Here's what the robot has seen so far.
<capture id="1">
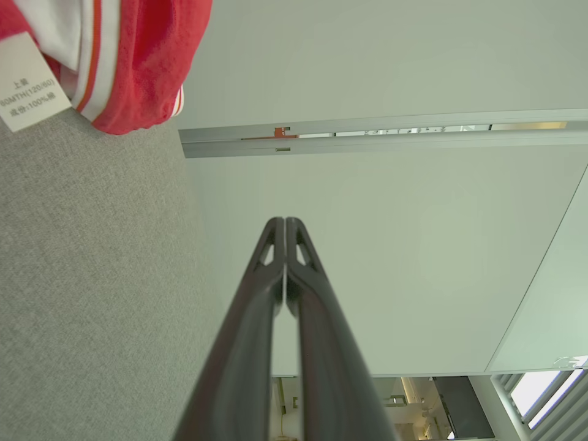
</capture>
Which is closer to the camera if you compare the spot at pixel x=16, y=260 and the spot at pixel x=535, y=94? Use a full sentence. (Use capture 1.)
From the camera's viewpoint, the closer of the spot at pixel x=16, y=260 and the spot at pixel x=535, y=94 is the spot at pixel x=16, y=260.
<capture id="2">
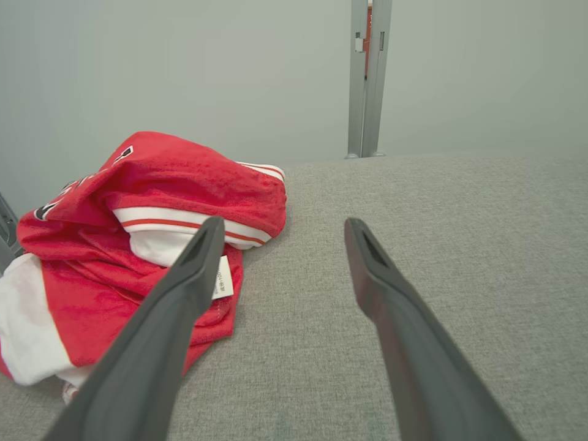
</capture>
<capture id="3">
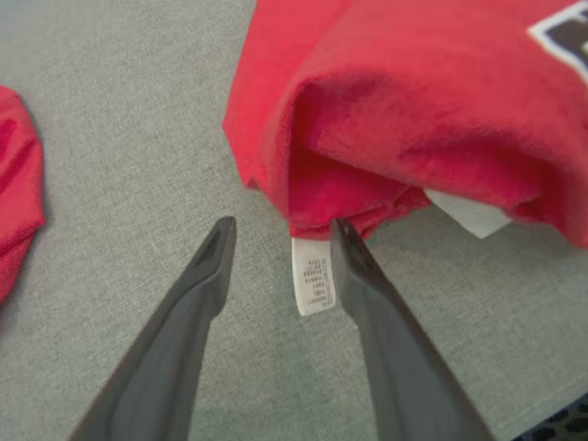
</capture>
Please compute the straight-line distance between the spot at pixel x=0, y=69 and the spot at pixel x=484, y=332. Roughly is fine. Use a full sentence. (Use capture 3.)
The real-world distance between the spot at pixel x=0, y=69 and the spot at pixel x=484, y=332 is approximately 0.39 m.
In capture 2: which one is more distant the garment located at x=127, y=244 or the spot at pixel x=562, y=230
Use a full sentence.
Of the garment located at x=127, y=244 and the spot at pixel x=562, y=230, the more remote from the camera is the spot at pixel x=562, y=230.
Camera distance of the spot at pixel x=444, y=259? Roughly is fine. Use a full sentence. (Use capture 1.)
Along the camera's viewing axis, the spot at pixel x=444, y=259 is 0.89 m out.
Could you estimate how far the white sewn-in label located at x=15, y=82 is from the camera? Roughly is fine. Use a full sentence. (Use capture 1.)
Seen from the camera, the white sewn-in label located at x=15, y=82 lies at a depth of 0.11 m.
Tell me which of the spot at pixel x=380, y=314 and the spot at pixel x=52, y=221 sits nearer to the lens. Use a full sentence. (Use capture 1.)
Between the spot at pixel x=380, y=314 and the spot at pixel x=52, y=221, the one closer to the camera is the spot at pixel x=52, y=221.
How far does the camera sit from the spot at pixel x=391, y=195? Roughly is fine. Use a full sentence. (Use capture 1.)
The distance between the lens and the spot at pixel x=391, y=195 is 0.77 m.
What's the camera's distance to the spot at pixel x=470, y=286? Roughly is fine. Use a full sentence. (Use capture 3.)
From where the picture was taken, the spot at pixel x=470, y=286 is about 0.14 m away.
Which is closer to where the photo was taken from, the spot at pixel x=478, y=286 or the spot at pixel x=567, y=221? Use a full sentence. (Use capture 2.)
In the comparison between the spot at pixel x=478, y=286 and the spot at pixel x=567, y=221, the closer to the camera is the spot at pixel x=478, y=286.
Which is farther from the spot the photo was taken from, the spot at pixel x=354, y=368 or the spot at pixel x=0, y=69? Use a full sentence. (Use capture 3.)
Measured from the camera, the farther of the spot at pixel x=354, y=368 and the spot at pixel x=0, y=69 is the spot at pixel x=0, y=69.
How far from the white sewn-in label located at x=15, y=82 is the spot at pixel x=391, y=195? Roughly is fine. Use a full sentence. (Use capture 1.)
Measured point to point, the spot at pixel x=391, y=195 and the white sewn-in label located at x=15, y=82 are 0.76 m apart.
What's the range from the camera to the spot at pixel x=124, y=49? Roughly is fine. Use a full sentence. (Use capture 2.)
The distance between the lens and the spot at pixel x=124, y=49 is 0.59 m.
